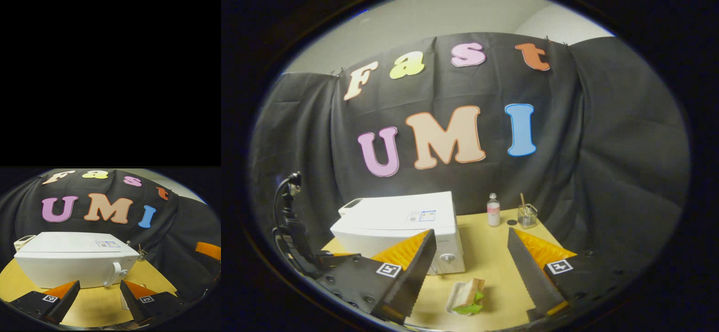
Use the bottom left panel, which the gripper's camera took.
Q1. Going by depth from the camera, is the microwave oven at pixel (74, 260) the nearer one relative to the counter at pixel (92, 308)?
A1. yes

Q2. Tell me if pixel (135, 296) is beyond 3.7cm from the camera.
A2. yes

